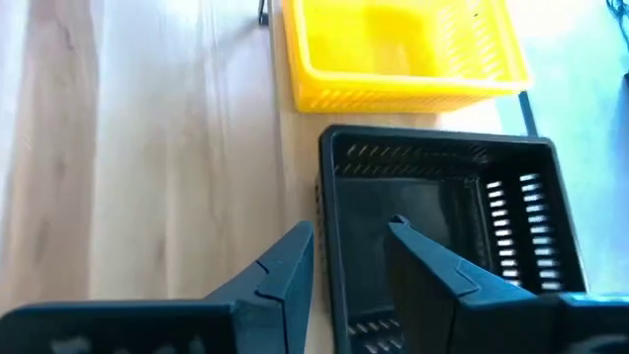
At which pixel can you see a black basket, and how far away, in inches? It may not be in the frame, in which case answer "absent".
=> (449,212), 11.5 inches
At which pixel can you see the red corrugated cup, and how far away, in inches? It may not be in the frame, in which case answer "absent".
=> absent
